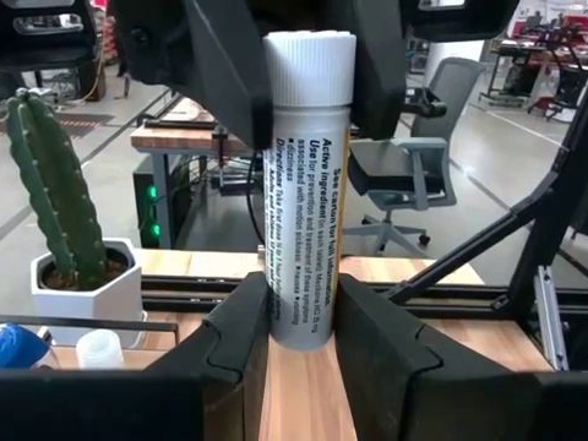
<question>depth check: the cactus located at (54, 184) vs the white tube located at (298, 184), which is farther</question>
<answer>The cactus</answer>
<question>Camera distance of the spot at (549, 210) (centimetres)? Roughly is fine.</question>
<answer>59 centimetres</answer>
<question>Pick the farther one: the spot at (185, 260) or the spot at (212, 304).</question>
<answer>The spot at (185, 260)</answer>
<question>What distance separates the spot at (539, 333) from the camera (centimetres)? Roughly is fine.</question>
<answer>66 centimetres</answer>
